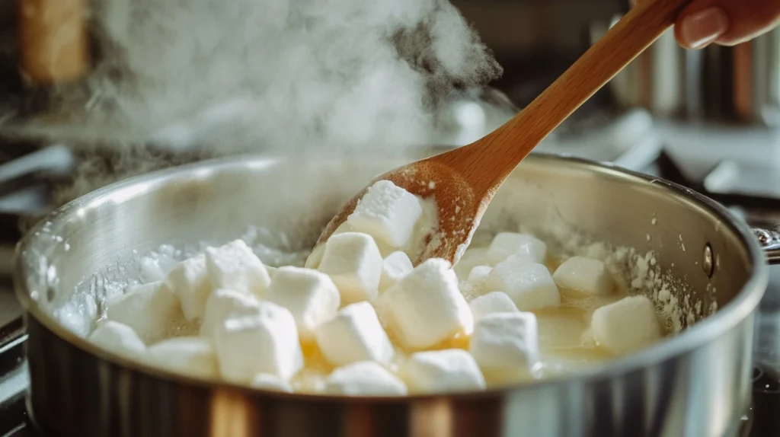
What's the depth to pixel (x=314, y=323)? It's 45.1 centimetres away.
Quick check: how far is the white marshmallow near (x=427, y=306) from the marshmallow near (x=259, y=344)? 7.3 centimetres or so.
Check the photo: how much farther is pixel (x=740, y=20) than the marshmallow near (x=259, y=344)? 8.2 centimetres more distance.
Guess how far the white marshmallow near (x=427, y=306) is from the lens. 45.1 centimetres, roughly.
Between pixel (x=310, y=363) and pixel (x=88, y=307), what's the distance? About 10.8 centimetres.
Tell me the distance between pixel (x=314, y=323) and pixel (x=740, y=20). Just about 20.4 centimetres.
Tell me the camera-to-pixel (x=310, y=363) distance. That's 45.1 centimetres.
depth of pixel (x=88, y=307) Around 50.4 centimetres.
